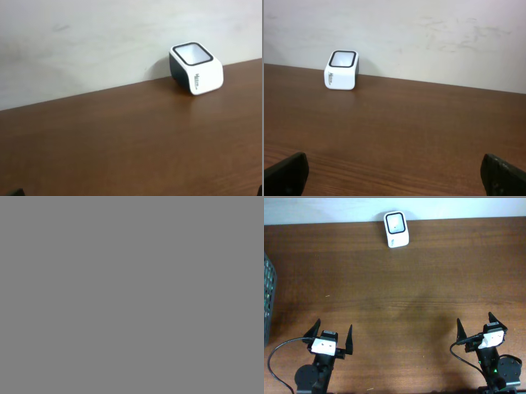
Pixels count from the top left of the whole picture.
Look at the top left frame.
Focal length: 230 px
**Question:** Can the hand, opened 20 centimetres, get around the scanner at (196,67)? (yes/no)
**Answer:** yes

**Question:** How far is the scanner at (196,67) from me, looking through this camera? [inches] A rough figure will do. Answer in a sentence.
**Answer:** The range from the camera to the scanner at (196,67) is 20 inches.

